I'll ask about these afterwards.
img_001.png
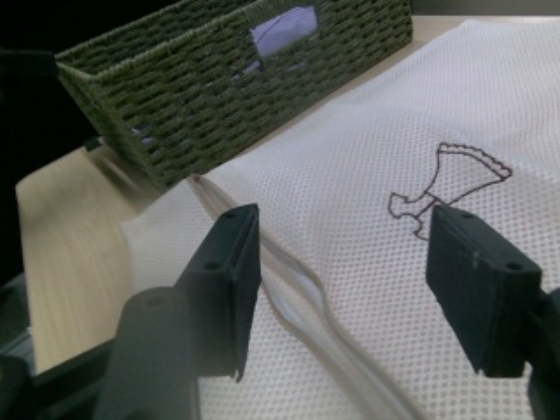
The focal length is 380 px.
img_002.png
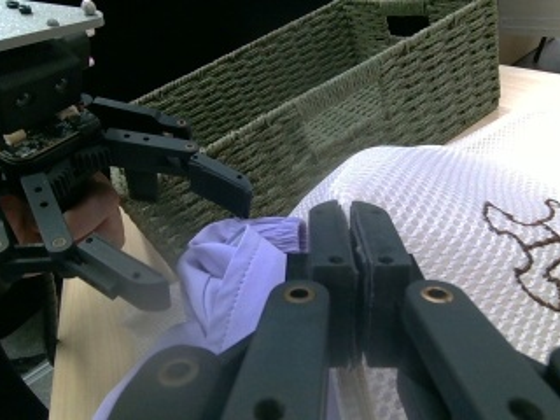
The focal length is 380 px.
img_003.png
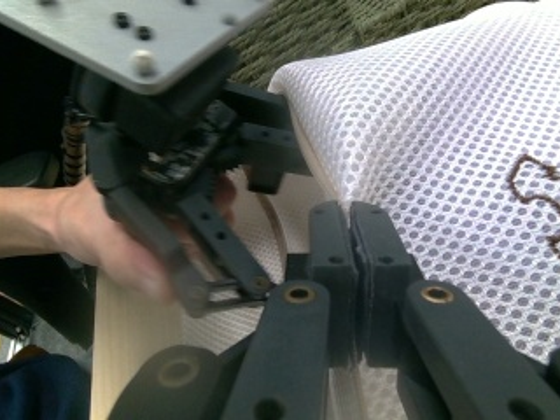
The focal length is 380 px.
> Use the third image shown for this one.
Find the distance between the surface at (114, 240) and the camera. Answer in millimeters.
177
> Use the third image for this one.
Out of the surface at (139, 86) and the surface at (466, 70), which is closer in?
surface at (139, 86)
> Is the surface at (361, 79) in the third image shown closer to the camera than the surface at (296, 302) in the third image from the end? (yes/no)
Yes
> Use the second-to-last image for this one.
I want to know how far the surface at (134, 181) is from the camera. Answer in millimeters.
235
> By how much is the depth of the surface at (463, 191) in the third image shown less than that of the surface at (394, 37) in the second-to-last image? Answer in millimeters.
339
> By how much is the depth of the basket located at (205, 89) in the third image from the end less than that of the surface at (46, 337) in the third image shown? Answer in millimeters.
989
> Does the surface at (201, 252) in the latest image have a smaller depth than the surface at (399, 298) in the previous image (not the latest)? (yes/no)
No
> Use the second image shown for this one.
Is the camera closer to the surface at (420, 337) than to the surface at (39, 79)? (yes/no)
Yes
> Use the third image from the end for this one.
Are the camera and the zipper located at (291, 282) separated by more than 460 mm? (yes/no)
No
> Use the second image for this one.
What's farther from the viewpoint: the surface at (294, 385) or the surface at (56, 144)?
surface at (56, 144)
